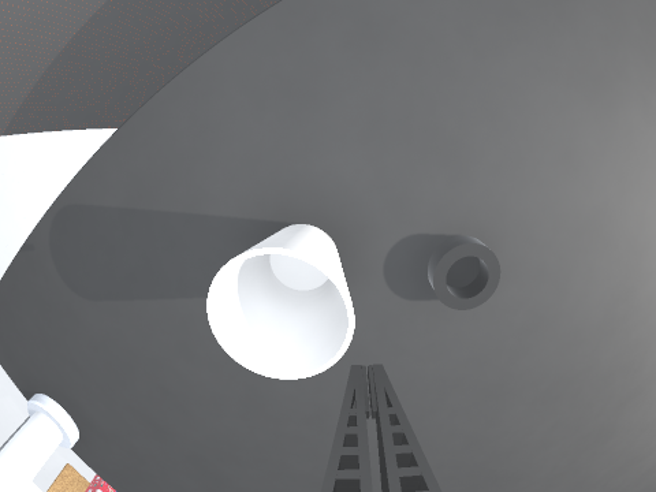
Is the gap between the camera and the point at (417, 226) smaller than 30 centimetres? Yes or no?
yes
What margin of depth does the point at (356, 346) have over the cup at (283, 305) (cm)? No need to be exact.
4
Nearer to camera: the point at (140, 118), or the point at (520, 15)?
point at (520, 15)
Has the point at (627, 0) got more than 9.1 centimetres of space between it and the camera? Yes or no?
yes
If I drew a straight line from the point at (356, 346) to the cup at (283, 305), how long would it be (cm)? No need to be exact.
8
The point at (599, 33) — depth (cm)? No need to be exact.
18
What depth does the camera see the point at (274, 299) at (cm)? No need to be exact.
23
